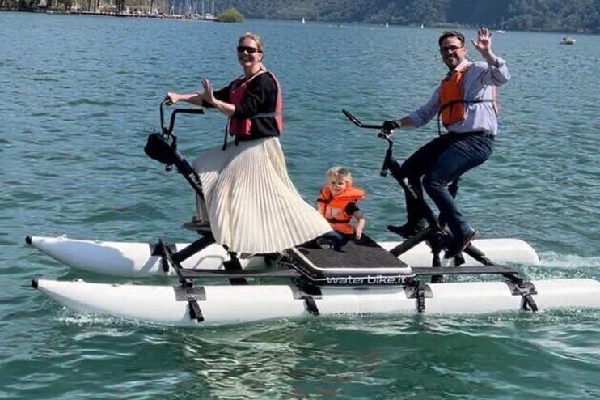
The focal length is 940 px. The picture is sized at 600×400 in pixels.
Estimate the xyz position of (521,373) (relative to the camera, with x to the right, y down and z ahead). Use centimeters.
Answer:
(187, 147, 794)

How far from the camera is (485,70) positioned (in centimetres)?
890

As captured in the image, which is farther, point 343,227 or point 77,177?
point 77,177

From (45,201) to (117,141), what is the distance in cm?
647

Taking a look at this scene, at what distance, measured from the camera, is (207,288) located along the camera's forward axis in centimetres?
868

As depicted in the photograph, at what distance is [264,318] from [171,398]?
64.7 inches

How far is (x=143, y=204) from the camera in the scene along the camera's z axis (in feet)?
45.1

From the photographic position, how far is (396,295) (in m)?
8.95

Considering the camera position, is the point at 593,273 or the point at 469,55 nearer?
the point at 593,273

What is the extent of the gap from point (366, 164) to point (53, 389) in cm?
1162

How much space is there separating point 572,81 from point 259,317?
41.6 meters

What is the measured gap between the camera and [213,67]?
4744cm

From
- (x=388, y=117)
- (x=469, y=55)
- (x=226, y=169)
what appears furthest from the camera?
(x=469, y=55)

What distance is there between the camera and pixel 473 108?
9154 mm

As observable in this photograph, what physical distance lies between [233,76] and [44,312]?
33631 millimetres

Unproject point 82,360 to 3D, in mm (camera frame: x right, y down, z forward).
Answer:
(-1797, 1329, 7748)

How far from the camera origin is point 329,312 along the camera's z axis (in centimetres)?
877

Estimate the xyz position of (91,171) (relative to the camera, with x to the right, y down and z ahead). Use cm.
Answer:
(-360, -50, 1616)

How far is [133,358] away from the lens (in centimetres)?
786

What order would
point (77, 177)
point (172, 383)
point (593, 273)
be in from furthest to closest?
point (77, 177) > point (593, 273) > point (172, 383)

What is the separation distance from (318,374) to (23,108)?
18.2 meters

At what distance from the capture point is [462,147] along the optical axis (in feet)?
30.0

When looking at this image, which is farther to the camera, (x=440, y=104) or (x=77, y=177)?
(x=77, y=177)
